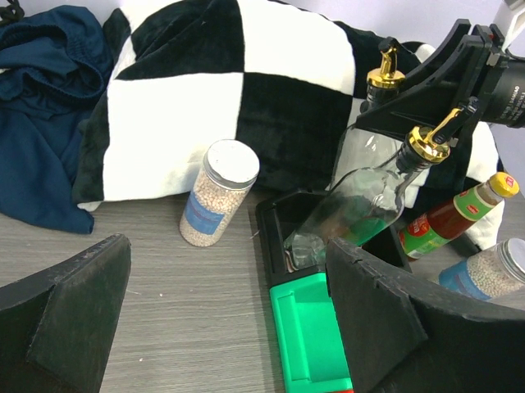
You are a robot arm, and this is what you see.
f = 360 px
The shaker jar at column 229, row 171 has a width of five centimetres.
